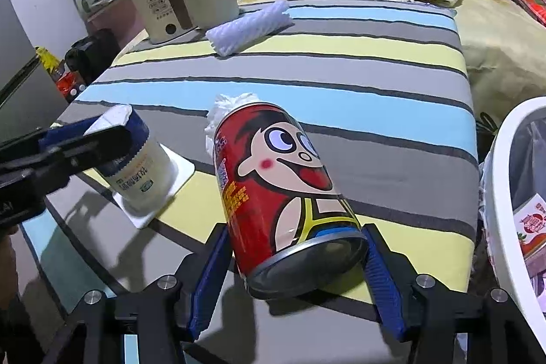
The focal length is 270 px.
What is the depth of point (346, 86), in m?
0.206
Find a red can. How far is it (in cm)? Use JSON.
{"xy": [295, 235], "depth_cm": 8.5}
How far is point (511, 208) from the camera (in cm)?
10.6
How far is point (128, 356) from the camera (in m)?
0.098
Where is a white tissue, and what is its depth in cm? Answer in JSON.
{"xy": [228, 37], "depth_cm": 27.4}
